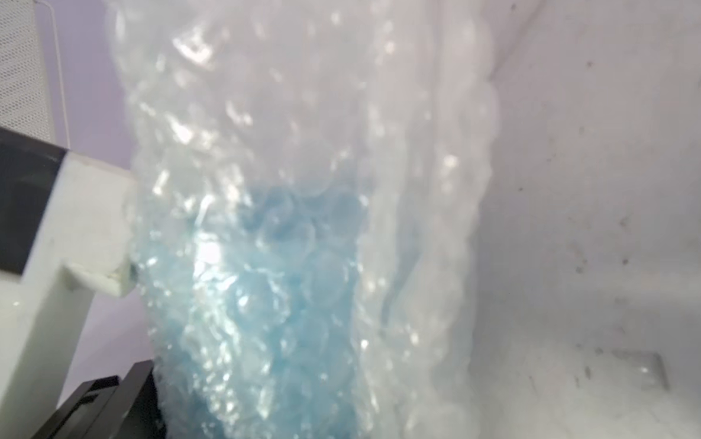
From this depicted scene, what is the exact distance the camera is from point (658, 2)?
91 millimetres

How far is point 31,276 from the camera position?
0.10 meters

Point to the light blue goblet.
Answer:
(268, 304)

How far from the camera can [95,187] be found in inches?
4.14

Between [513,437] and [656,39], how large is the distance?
4.33 inches

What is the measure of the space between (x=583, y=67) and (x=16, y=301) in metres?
0.15

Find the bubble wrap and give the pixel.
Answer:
(280, 66)

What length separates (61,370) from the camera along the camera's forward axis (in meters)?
0.12

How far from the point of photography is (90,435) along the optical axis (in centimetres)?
11.4

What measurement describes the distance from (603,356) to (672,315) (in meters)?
0.02

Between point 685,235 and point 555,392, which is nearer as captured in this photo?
point 685,235

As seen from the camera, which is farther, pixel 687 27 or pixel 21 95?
pixel 21 95

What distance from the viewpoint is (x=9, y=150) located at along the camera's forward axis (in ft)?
0.34

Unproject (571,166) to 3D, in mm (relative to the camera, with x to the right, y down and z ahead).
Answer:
(58, -12, 107)

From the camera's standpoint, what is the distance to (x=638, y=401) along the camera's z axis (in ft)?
0.31

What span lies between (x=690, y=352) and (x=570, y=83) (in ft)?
0.22

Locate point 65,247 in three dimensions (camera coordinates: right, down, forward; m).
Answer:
(-0.073, 0.007, 0.102)

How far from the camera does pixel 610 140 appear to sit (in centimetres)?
10.0
